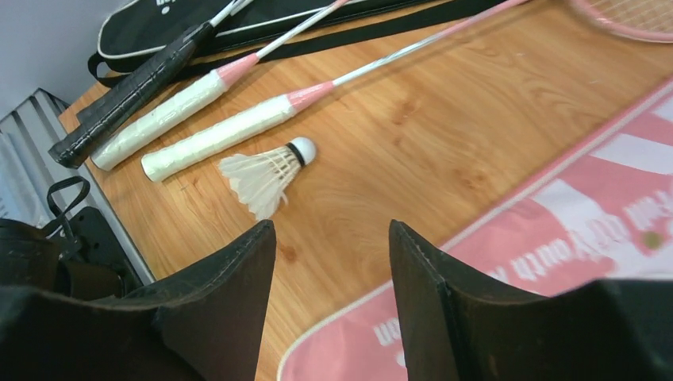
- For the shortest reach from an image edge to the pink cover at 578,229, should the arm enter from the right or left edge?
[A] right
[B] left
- [A] right
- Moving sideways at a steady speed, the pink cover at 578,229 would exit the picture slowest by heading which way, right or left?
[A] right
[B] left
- [B] left
